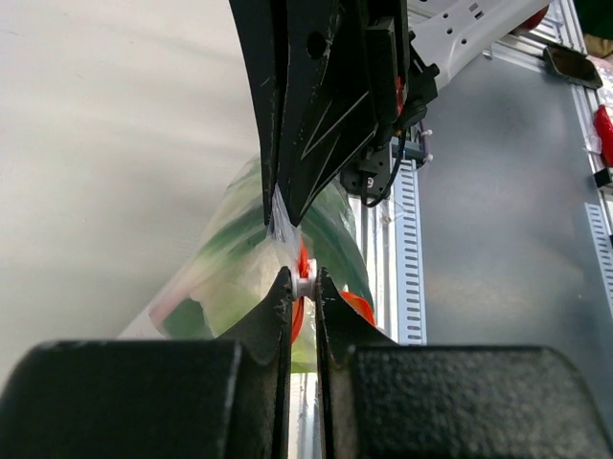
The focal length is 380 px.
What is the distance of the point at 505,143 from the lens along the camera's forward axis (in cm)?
62.9

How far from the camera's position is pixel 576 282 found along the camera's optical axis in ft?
1.871

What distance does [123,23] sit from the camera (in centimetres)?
47.6

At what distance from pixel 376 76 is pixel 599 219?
0.659m

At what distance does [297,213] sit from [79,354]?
144 mm

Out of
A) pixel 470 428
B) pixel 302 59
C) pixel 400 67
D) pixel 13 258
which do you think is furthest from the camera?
pixel 13 258

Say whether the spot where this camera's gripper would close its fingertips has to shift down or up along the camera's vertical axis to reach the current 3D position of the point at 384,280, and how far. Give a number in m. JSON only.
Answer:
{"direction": "down", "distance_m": 0.042}

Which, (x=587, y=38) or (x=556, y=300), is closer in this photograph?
(x=556, y=300)

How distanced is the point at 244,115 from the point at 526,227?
0.454 meters

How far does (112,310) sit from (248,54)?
306 mm

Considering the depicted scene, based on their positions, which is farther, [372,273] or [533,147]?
[533,147]

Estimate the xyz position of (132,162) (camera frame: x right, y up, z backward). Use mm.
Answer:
(-200, 79, -419)

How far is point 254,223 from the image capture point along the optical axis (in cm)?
21.1

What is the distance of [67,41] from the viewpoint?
0.443 m

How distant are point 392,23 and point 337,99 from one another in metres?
0.039

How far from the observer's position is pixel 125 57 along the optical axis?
1.512 ft

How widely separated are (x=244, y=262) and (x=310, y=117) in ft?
0.281

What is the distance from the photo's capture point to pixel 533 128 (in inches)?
26.33

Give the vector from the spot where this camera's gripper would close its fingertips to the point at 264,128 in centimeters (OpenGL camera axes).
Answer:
(-1.8, 6.3, -1.3)

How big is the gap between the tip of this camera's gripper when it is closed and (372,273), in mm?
327

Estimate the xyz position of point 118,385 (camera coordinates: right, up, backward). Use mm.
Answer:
(-17, -13, -32)

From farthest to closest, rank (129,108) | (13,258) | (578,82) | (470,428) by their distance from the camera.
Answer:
(578,82)
(129,108)
(13,258)
(470,428)

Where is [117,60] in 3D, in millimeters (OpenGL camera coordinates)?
(-237, 211, -455)

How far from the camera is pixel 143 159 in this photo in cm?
42.4

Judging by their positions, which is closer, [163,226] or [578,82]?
[163,226]

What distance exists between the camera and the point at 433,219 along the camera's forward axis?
0.523 metres

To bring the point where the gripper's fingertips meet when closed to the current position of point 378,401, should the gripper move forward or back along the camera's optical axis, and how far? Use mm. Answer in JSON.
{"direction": "back", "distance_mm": 111}
